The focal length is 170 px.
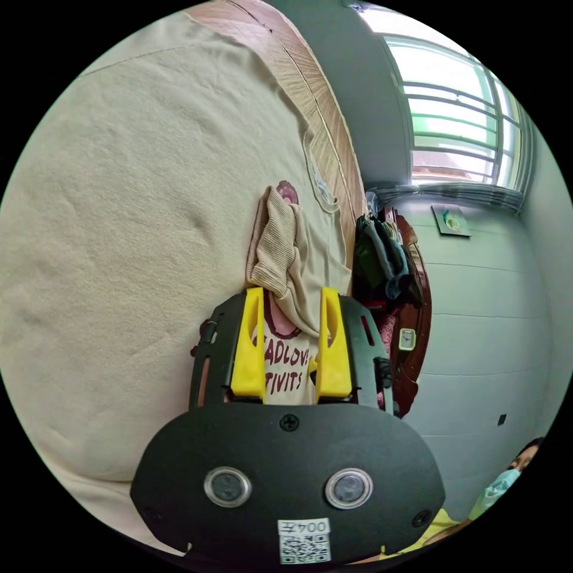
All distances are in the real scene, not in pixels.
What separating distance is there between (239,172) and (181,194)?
0.251 feet

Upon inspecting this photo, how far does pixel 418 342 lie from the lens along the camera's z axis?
1235 mm

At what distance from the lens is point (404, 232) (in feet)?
5.63

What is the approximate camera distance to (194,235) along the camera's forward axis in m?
0.12

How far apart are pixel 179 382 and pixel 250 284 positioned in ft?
0.38

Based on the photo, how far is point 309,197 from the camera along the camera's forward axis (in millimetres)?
311

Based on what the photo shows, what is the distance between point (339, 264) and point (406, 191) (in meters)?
2.23

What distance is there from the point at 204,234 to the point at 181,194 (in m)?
0.04

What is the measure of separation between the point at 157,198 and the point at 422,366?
6.439 ft

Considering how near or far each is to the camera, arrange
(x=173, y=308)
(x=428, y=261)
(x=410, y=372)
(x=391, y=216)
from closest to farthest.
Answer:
(x=173, y=308) → (x=410, y=372) → (x=428, y=261) → (x=391, y=216)

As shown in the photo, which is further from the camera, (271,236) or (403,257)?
(403,257)

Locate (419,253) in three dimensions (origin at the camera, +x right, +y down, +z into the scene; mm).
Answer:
(1505, -434, 1554)

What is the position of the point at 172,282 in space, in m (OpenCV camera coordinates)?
(-0.083, -0.006, 0.105)

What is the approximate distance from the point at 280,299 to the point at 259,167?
17.0cm

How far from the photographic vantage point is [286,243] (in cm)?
21.2

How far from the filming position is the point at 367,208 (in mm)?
1615

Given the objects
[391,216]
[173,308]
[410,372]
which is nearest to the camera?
[173,308]

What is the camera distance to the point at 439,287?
1390 millimetres

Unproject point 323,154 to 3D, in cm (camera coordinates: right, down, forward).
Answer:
(10.5, -40.3, 39.4)

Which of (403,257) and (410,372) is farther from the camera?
(410,372)

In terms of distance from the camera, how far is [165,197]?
0.09 m

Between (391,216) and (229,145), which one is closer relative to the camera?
(229,145)

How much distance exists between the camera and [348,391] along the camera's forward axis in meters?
0.06
